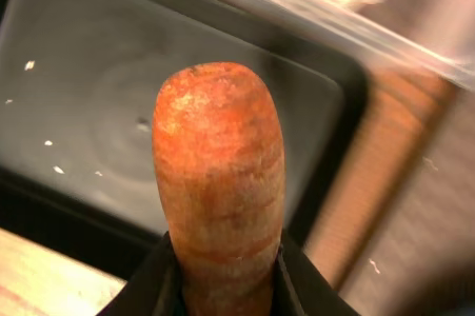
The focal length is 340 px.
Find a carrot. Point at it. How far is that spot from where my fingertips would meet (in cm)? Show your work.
Where the fingertips would meet: pixel (218, 248), depth ≈ 9.5 cm
Carrot: pixel (217, 135), depth ≈ 6.5 cm
Forward = object depth − fingertip depth = 6.5 − 9.5 = -3.0 cm
Right of the fingertips ≈ 0.0 cm
Down from the fingertips ≈ -3.2 cm
Total distance = √(forward² + right² + down²) = √((-3.0)² + 0.0² + (-3.2)²) = 4.4 cm
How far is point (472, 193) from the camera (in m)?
0.246
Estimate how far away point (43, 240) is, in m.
0.225
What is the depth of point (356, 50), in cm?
21.9
